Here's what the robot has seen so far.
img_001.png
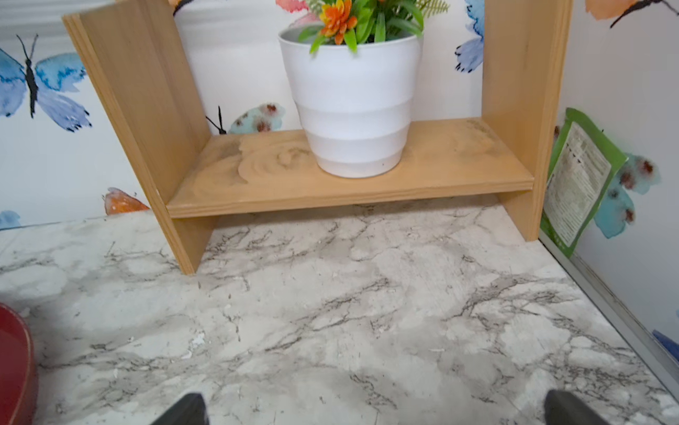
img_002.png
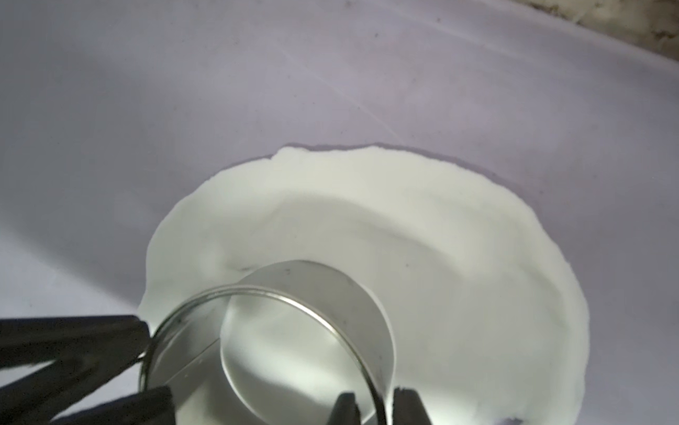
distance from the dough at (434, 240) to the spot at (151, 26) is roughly 5 inches
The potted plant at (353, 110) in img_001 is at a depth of 11 inches.
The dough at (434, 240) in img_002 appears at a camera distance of 5 inches.
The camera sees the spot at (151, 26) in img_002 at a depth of 6 inches.
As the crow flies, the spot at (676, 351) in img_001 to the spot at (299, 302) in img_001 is 13 inches.
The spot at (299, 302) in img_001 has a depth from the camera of 13 inches.
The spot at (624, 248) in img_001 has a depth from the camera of 13 inches.
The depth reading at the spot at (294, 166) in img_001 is 15 inches.
